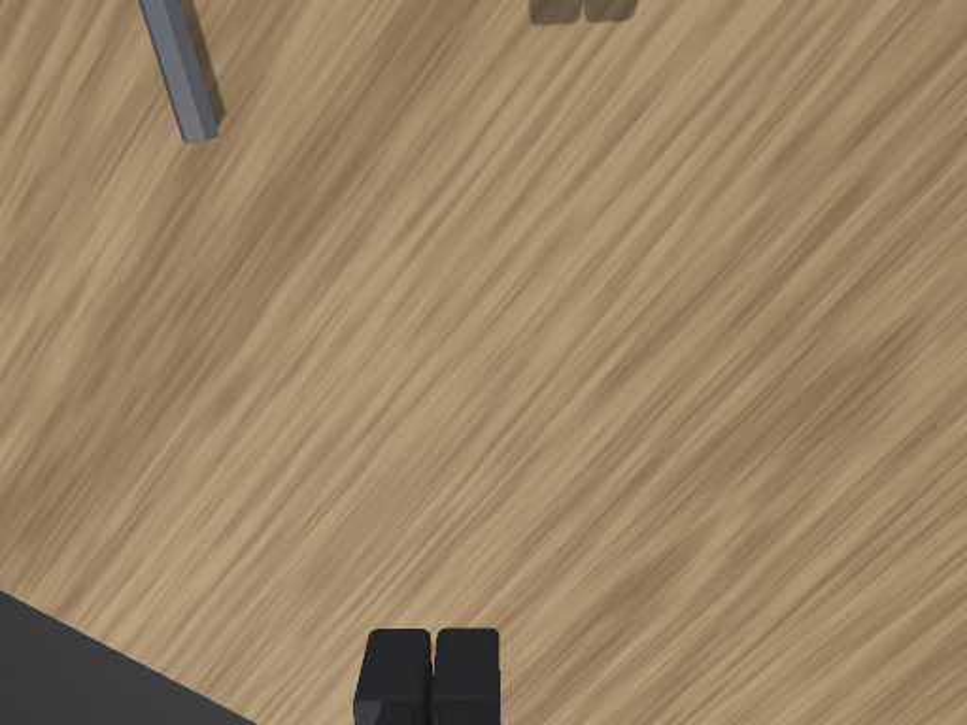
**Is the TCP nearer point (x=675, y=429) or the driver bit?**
Point (x=675, y=429)

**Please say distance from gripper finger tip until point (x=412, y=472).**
8.7 cm

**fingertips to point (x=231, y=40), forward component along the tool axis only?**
7.3 cm

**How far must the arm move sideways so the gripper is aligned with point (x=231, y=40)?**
Left 4.6 cm

